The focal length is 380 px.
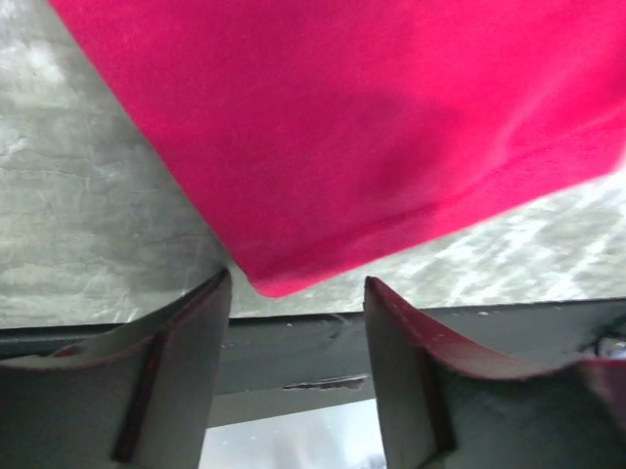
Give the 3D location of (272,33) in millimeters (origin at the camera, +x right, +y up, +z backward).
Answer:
(-9, 45, -85)

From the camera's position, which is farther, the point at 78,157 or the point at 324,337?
the point at 324,337

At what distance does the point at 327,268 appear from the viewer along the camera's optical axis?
0.15m

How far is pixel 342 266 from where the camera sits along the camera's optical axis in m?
0.16

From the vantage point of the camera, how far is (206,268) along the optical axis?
14.3cm

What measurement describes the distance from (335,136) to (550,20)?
6.5 centimetres

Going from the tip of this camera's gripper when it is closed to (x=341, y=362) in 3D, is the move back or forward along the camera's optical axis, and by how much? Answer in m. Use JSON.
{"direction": "forward", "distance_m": 0.092}

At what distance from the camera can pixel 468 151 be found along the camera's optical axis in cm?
12.8

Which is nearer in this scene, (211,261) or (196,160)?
(196,160)

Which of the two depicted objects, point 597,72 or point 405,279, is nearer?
point 597,72

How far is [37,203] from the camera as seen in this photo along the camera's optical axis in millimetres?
103

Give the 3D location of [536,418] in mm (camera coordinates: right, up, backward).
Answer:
(24, -20, -41)

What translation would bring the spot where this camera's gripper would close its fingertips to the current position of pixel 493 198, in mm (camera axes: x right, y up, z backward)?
(78, 33, -1)

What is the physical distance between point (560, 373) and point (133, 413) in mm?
71

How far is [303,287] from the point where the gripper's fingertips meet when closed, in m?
0.01

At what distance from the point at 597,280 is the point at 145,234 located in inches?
11.70

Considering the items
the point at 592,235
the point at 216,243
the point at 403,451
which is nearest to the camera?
the point at 403,451

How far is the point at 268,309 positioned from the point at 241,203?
2.75 inches

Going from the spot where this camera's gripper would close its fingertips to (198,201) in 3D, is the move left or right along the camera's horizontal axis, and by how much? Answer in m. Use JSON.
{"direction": "left", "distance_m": 0.028}

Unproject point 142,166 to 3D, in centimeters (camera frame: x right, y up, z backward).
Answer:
(-4.6, 1.9, -10.3)

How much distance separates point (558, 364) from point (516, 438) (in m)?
0.45

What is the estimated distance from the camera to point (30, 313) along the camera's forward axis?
0.13 m

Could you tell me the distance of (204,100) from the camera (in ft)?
0.30

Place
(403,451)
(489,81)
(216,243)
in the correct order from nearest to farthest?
(403,451), (489,81), (216,243)

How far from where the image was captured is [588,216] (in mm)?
194

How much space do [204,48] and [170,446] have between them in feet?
0.30

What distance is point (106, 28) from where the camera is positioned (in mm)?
76
